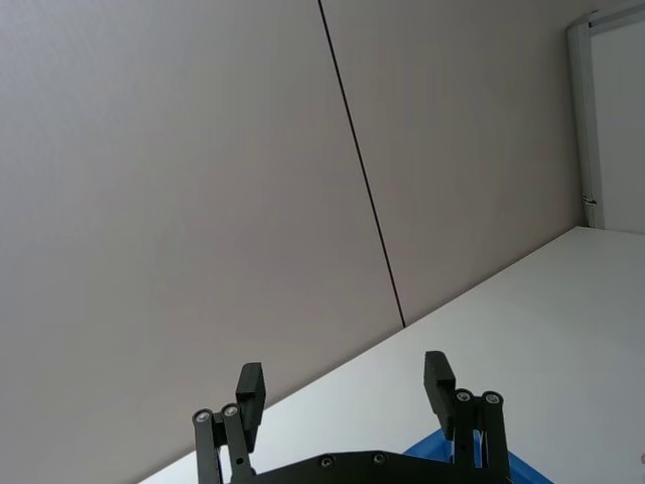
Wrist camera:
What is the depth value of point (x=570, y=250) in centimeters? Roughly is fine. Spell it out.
sixty-nine centimetres
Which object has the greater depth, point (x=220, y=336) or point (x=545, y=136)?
point (x=545, y=136)
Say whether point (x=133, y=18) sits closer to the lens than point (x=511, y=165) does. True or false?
true
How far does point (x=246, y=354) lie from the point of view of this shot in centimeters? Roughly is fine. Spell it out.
fifty-two centimetres
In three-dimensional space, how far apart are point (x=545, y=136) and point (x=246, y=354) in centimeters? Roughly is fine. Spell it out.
sixty-two centimetres
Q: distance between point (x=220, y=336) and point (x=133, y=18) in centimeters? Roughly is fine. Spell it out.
thirty-seven centimetres
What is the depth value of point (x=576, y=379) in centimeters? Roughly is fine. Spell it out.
forty-three centimetres
